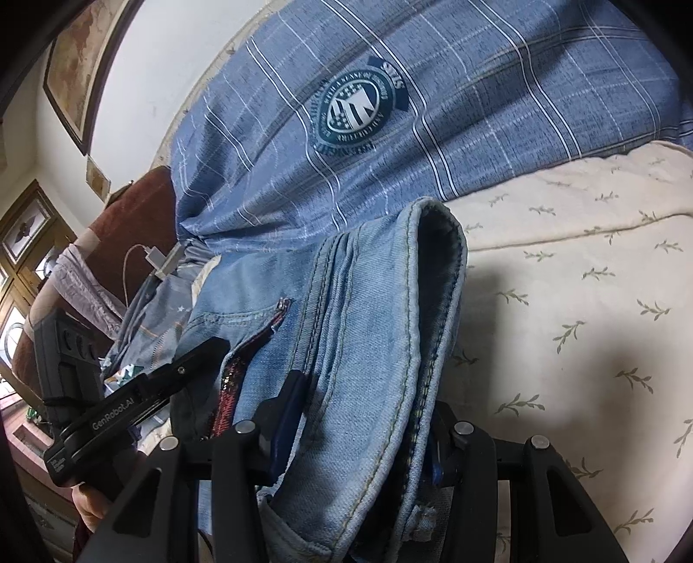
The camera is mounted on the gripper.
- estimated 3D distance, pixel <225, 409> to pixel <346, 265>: 11 centimetres.
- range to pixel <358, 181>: 32 centimetres.
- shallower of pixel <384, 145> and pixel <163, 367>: Pixel <163, 367>.
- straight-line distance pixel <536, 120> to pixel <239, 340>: 35 centimetres.
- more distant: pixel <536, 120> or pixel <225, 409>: Pixel <536, 120>.
